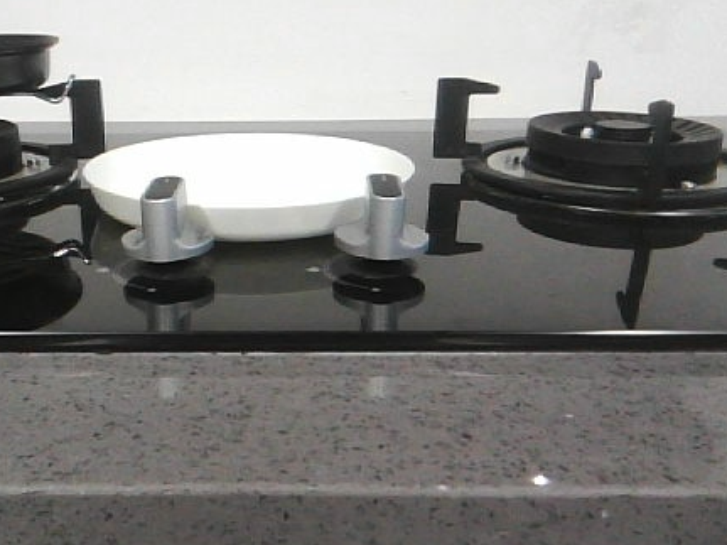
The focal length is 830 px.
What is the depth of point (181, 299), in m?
0.360
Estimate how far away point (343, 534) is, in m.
0.237
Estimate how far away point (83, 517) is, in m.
0.236
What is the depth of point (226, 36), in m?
0.761
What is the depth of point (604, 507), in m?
0.230
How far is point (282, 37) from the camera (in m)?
0.759
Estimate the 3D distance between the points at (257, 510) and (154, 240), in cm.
15.2
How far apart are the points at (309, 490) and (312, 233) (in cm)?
19.2
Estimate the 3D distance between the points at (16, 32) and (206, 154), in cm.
32.6
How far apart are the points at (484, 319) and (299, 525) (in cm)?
66.2
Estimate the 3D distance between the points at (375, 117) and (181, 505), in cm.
61.8
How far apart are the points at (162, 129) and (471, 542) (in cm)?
62.7
